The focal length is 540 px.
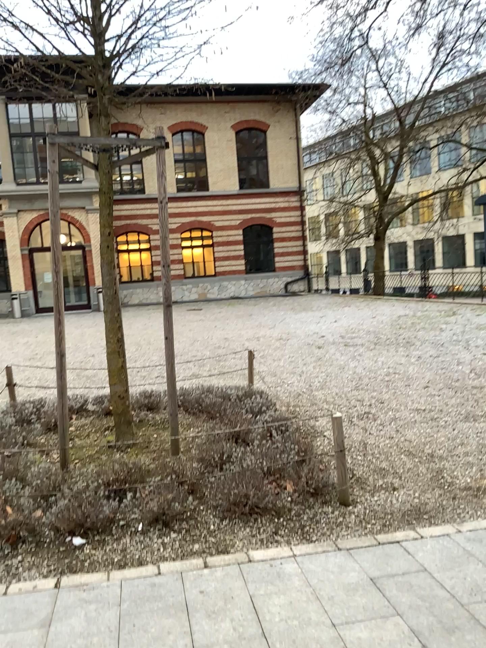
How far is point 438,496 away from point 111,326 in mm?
2755

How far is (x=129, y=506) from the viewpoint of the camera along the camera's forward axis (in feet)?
10.9

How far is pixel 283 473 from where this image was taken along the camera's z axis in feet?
12.3

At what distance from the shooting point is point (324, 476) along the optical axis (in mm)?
3697

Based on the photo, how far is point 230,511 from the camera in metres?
3.43

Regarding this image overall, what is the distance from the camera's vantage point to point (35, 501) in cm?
335

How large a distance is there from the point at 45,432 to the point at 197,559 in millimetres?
2082

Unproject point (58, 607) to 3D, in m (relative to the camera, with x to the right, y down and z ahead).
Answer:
(-0.85, 1.34, 2.47)

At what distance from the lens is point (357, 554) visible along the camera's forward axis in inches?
112

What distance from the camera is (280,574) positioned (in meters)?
2.68

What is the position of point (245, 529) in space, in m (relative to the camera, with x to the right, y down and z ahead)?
(0.02, 1.27, 3.20)

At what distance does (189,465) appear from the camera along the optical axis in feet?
12.5

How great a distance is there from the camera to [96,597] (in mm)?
2547

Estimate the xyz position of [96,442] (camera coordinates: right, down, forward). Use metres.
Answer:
(-1.15, 1.00, 4.25)

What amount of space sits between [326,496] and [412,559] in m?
0.85
